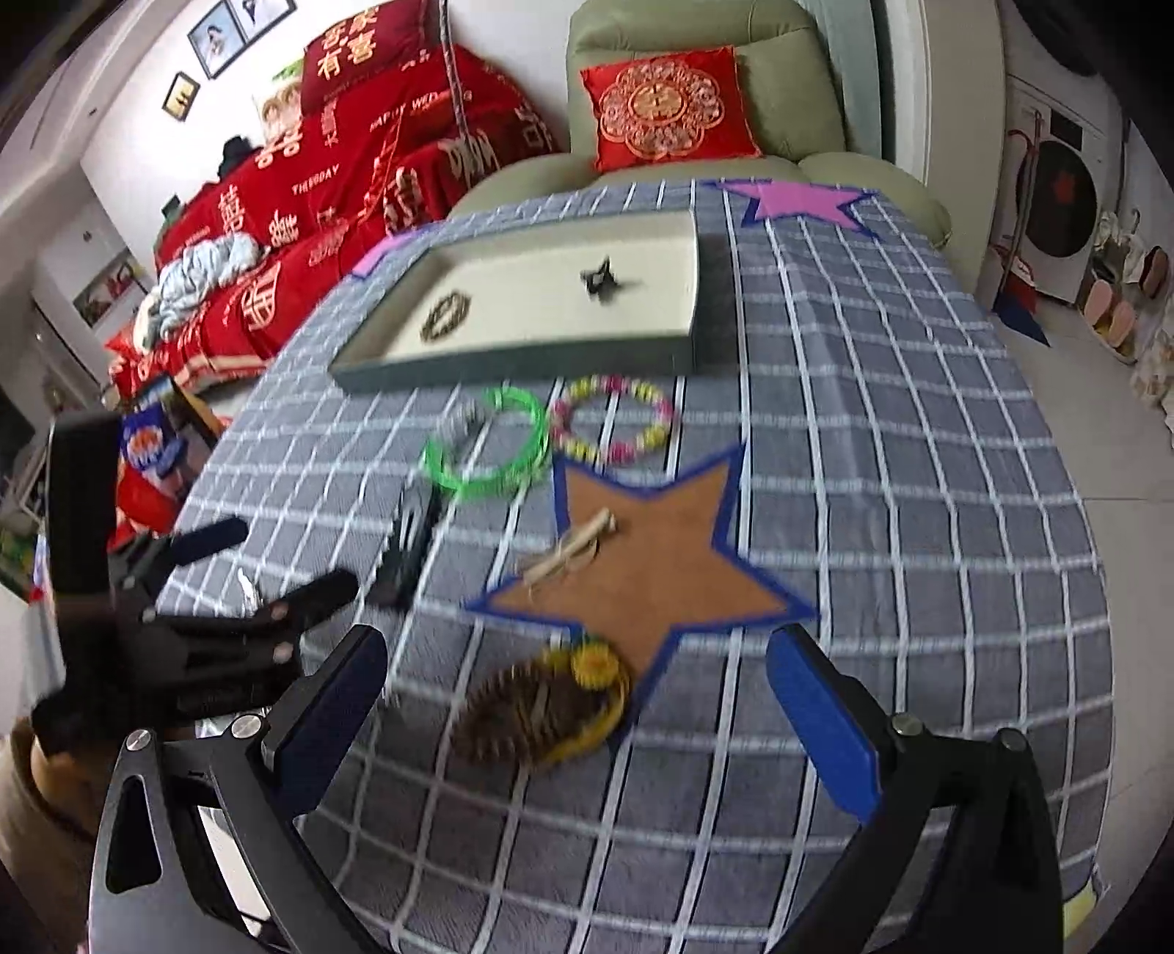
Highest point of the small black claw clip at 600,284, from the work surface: 2.0 cm.
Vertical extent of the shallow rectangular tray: 3.5 cm.
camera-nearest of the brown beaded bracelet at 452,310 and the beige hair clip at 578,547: The beige hair clip.
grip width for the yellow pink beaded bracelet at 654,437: 7.4 cm.
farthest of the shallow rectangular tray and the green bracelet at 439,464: The shallow rectangular tray.
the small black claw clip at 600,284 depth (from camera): 33.0 cm.
